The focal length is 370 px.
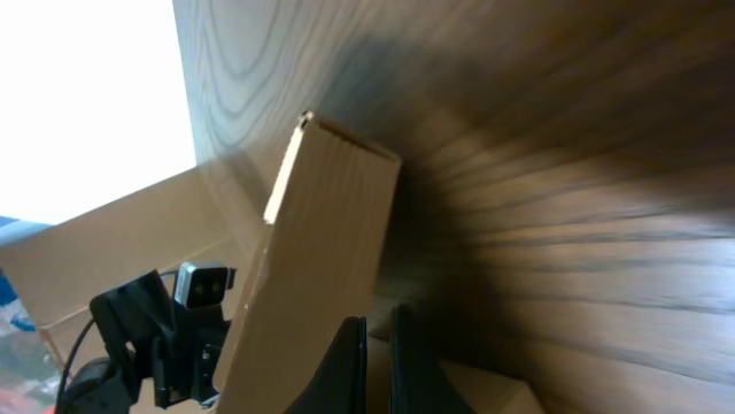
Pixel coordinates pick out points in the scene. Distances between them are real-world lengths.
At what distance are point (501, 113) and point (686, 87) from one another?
0.038m

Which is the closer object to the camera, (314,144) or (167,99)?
(314,144)

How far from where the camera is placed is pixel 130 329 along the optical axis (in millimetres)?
381

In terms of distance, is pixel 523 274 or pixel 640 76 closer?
pixel 640 76

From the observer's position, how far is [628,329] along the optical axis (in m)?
0.092

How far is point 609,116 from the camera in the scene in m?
0.073

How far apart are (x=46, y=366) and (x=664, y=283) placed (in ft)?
3.910

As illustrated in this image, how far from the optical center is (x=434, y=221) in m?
0.144

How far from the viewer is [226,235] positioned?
104.1cm

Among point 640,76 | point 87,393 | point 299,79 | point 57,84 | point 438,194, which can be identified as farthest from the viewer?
point 57,84

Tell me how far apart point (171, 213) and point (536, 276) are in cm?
104.7

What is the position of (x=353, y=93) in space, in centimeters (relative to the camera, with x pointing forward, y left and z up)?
(15.1, 0.4, 4.5)

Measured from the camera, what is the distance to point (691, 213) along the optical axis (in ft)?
0.225

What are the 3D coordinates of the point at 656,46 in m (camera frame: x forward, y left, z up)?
(0.062, -0.049, 0.027)

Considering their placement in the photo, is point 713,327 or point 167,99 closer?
point 713,327

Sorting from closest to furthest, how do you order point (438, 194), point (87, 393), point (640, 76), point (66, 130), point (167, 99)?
1. point (640, 76)
2. point (438, 194)
3. point (87, 393)
4. point (66, 130)
5. point (167, 99)

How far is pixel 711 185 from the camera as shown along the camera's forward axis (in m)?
0.064

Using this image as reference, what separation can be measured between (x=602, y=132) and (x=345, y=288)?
7.7cm

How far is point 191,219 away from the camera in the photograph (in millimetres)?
1009

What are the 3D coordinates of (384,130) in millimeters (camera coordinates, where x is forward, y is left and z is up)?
(144, -8, 29)

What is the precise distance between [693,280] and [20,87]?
515 mm

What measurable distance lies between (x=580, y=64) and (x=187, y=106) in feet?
2.004

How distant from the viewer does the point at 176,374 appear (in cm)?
34.3
